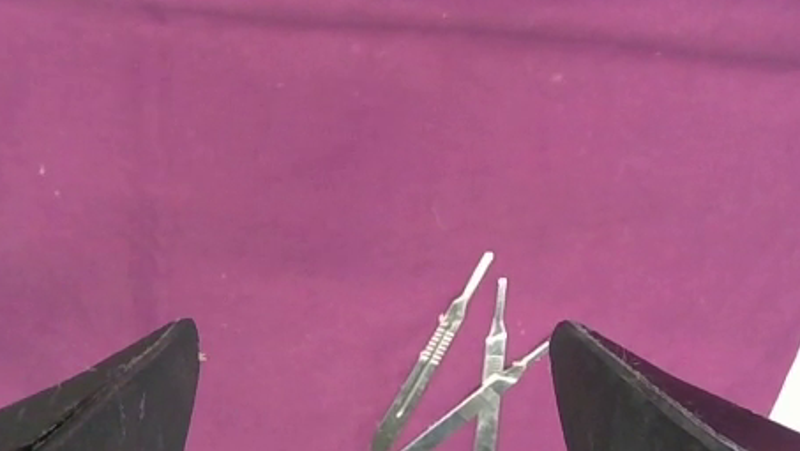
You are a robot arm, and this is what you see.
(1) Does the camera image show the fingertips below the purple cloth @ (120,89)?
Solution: Yes.
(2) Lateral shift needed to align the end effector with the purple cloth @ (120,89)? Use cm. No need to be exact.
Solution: Around 11 centimetres left.
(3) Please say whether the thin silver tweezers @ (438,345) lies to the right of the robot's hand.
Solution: yes
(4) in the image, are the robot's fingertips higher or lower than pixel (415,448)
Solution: In the image, the robot's fingertips appear higher than pixel (415,448).
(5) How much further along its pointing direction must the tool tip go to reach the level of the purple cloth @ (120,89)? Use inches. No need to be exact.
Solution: I'd say 7 inches.
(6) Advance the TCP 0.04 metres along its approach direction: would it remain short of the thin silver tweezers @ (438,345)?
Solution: yes
